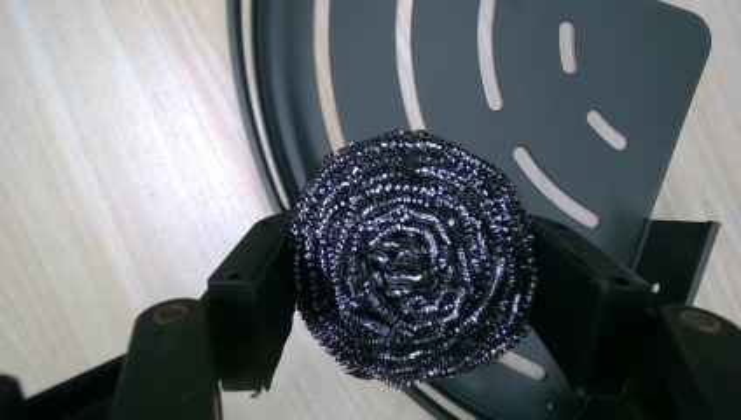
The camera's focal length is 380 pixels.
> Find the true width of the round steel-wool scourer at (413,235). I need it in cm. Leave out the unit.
5.3
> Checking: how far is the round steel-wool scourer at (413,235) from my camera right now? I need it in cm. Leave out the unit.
8.0
